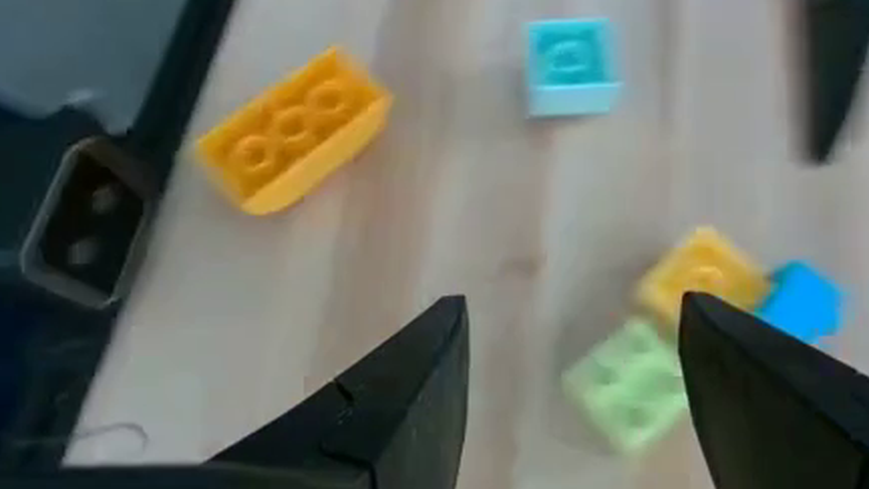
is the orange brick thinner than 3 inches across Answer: yes
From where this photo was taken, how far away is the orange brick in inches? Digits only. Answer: 9
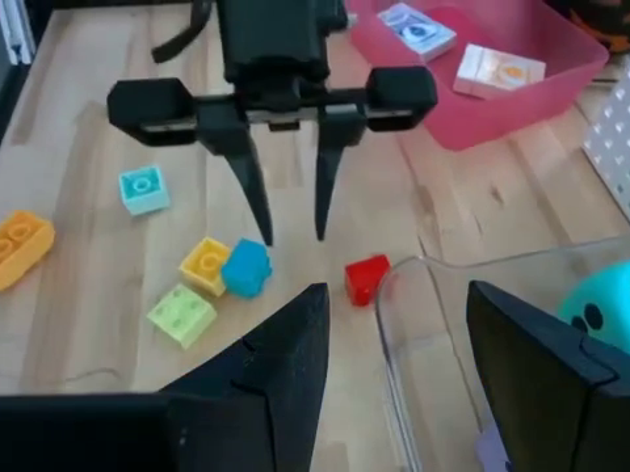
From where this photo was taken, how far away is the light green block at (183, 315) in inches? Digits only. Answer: 12
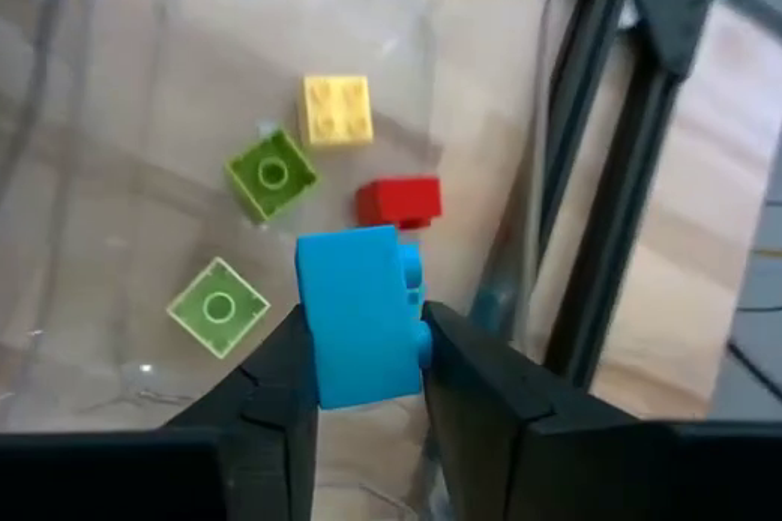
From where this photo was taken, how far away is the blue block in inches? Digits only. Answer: 4
